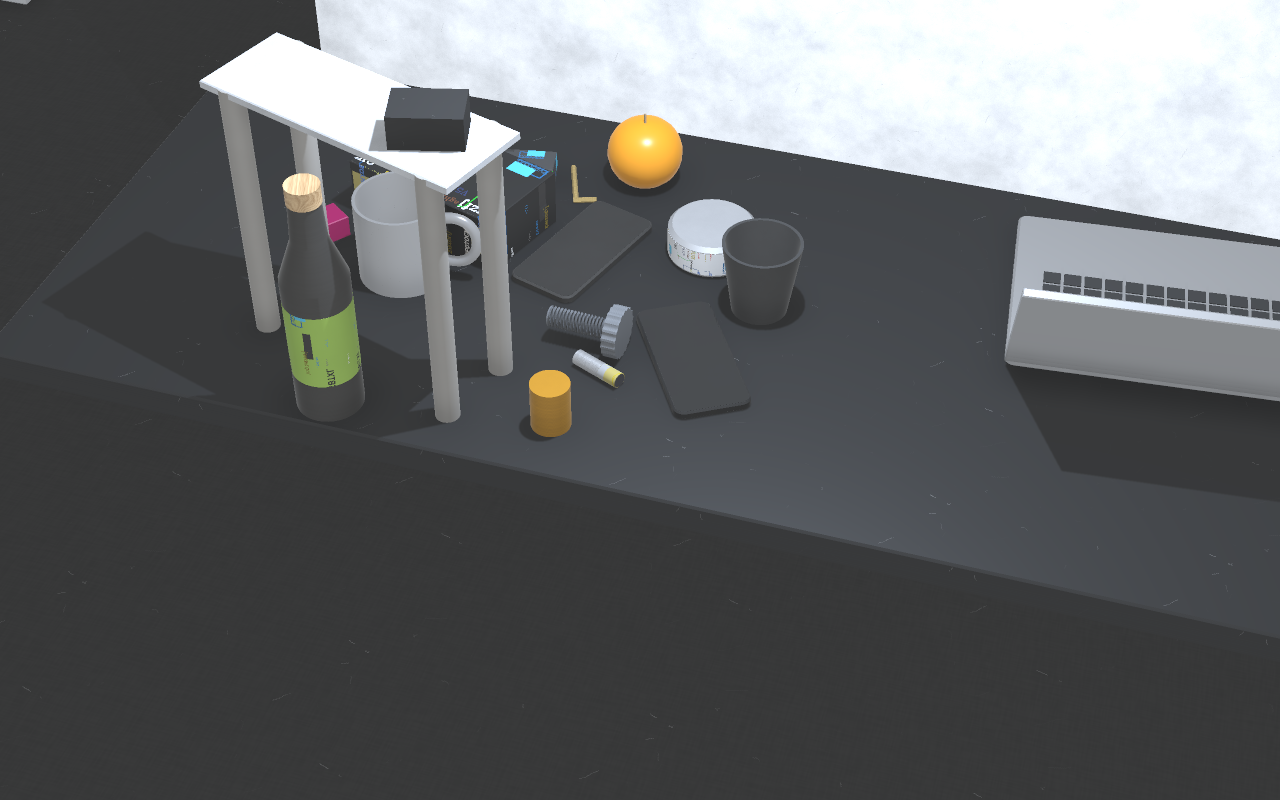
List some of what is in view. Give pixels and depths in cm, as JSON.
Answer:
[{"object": "block", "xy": [427, 119], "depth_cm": 151.0}, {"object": "hex key", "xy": [575, 189], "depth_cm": 192.3}]

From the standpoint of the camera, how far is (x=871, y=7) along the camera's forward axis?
209.1 centimetres

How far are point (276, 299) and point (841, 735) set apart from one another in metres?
0.856

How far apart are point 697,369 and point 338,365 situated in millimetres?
317

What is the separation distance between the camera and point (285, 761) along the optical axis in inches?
85.12

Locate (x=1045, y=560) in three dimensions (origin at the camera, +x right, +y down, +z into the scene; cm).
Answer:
(32.7, 13.0, 155.8)

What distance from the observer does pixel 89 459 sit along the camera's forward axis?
2.522m

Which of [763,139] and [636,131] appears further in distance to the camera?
[763,139]

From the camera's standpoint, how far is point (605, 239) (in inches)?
73.12

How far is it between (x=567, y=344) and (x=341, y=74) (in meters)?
0.321

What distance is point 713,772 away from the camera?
2.154 m

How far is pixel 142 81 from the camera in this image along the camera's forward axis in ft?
10.471

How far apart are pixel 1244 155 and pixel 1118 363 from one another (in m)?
0.514

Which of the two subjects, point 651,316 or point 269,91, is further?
point 651,316

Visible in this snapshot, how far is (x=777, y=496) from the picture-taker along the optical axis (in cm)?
161.0

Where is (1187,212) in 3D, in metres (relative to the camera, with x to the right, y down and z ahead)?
(0.607, -0.208, 2.140)

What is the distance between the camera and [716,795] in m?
2.131

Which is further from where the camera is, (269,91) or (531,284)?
(531,284)
